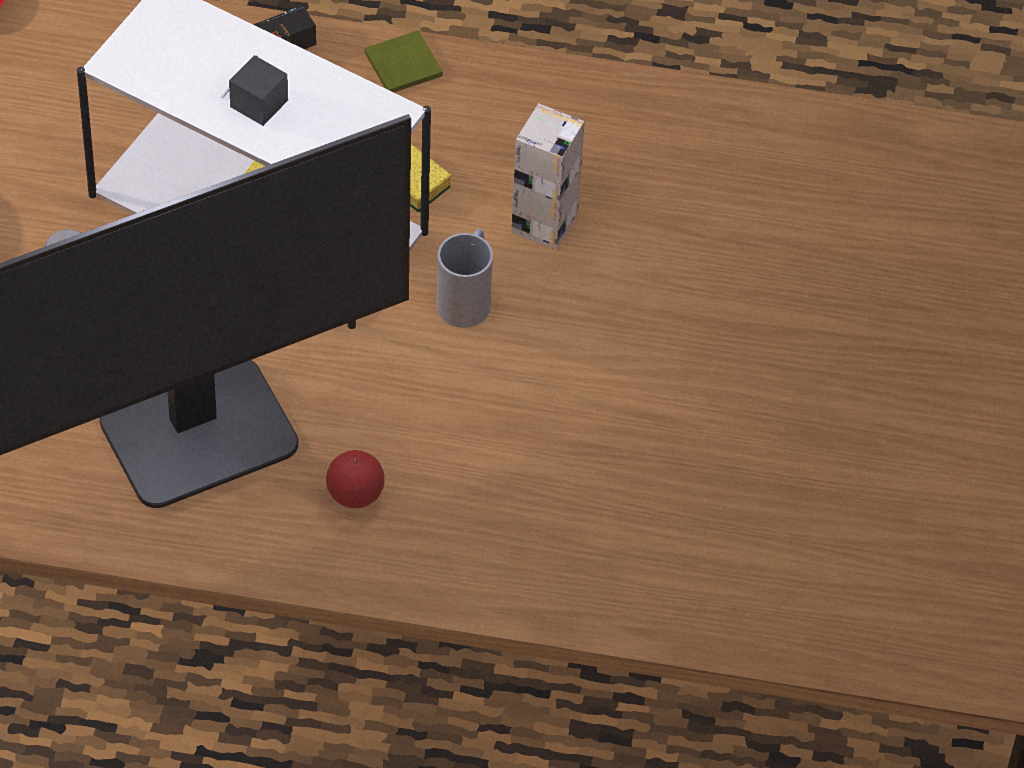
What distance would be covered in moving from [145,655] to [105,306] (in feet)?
3.303

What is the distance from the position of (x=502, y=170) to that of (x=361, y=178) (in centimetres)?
56.2

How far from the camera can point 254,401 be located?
494.2 centimetres

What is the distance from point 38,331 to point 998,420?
1.259 m

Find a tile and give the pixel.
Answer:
(403, 62)

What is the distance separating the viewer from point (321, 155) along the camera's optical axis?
4581mm

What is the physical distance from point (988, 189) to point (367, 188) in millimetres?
970

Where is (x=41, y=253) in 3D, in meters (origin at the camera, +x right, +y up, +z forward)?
(-0.547, 0.152, 4.473)

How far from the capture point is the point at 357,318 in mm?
4882

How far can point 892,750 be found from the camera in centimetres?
544.0

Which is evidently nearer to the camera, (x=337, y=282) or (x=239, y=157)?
(x=337, y=282)

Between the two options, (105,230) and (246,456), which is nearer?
(105,230)

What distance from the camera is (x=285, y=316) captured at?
15.756 ft

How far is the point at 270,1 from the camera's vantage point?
20.393 feet

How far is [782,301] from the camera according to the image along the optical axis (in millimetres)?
5074

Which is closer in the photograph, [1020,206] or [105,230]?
[105,230]

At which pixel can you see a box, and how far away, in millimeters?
[547, 176], 4995 millimeters

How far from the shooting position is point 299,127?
16.033 ft

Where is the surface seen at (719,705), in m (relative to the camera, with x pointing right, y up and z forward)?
(0.295, -0.458, 5.474)
